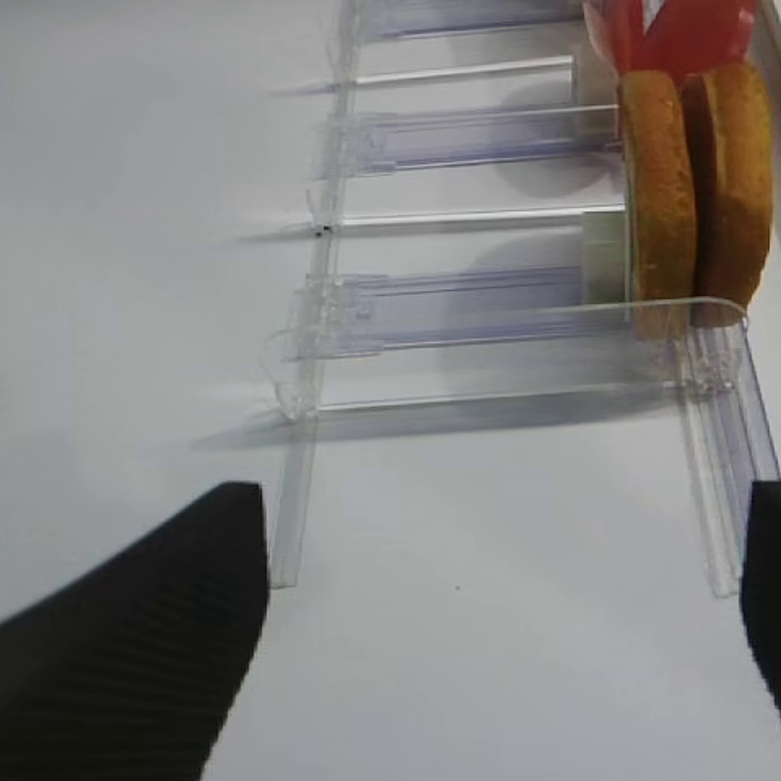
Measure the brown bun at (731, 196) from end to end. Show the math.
Real span ≈ 8.0 cm
Edge pixels: (724, 66), (738, 303)
Span in pixels = √((738 - 724)² + (303 - 66)²) = 237 px
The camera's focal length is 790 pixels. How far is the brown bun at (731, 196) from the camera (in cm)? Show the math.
Depth = focal length × real span / span in pixels = 790 × 8.0 / 237 = 26.7 cm
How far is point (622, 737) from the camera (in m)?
0.250
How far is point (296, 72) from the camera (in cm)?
45.3
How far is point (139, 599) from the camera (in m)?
0.083
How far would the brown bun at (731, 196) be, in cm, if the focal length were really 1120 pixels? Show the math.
Depth = focal length × real span / span in pixels = 1120 × 8.0 / 237 = 37.8 cm
